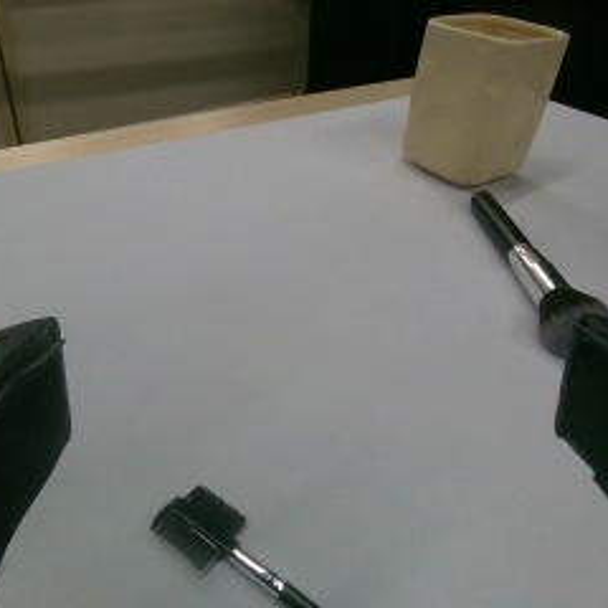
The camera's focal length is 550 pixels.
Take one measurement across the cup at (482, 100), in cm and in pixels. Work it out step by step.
Real size ≈ 9.5 cm
Edges: (415, 84), (540, 115)
Apparent size = √((540 - 415)² + (115 - 84)²) = 129 px
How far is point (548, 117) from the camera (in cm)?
57.3
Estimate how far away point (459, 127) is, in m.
0.403
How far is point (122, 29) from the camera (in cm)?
147.1
